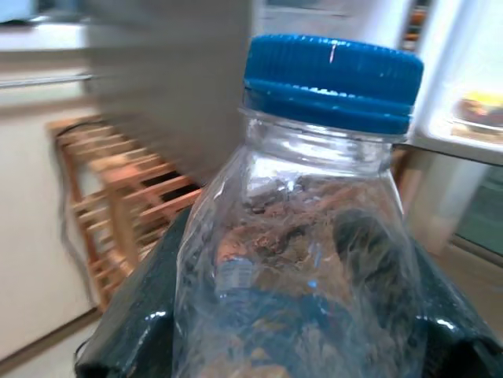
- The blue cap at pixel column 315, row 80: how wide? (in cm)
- About 1.5 centimeters
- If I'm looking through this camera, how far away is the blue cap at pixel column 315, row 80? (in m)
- About 0.059 meters
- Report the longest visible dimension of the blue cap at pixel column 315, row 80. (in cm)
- About 3.5 centimeters
